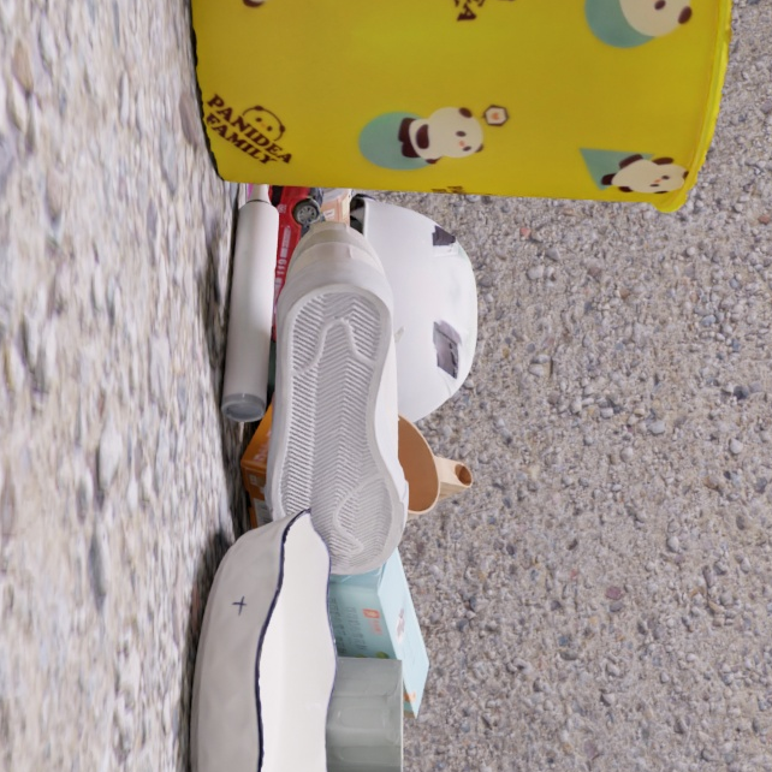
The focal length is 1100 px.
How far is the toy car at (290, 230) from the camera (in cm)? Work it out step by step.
Edge pixels: (273, 187), (273, 341)
Physical size ≈ 10.8 cm
Size in the image = 341 - 187 = 154 px
Distance from the camera = focal length * physical size / size in the image = 1100 * 10.8 / 154 = 77.1 cm
